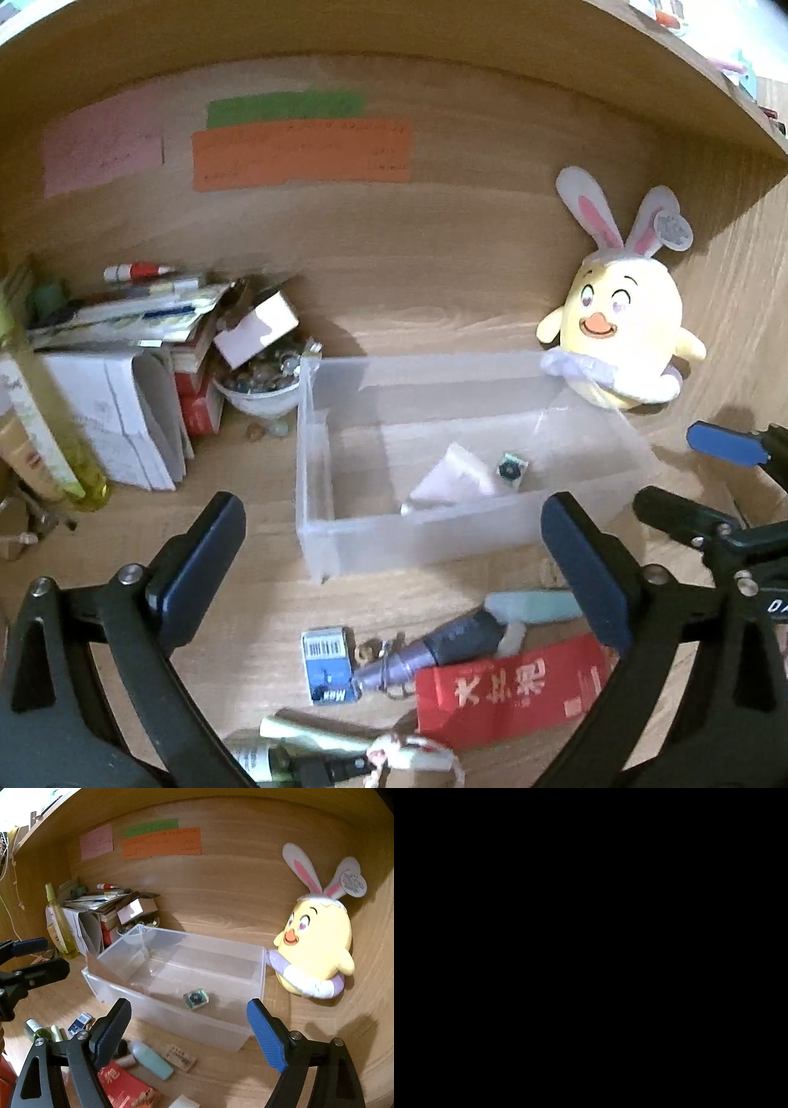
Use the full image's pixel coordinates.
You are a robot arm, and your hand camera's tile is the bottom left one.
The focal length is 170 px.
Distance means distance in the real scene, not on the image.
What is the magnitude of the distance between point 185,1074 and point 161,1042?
2.36 inches

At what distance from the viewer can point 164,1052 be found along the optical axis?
193mm

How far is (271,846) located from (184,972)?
313mm

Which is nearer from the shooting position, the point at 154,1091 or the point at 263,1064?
the point at 154,1091

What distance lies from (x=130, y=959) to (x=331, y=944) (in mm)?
359

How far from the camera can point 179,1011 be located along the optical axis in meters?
0.17

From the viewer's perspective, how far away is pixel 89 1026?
21.3 centimetres

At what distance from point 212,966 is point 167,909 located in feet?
0.63

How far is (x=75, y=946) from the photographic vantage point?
1.238ft

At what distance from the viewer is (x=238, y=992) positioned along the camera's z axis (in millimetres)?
284

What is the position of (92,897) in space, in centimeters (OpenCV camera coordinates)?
(-26.1, -13.3, 34.7)

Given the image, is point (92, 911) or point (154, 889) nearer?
point (92, 911)

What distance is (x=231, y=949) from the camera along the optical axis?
29.2 cm

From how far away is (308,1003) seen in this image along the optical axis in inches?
9.89

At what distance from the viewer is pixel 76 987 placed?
28.7 centimetres

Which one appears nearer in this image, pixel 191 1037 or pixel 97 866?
pixel 191 1037

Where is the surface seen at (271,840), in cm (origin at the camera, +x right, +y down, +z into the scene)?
(14.8, -21.4, 25.5)
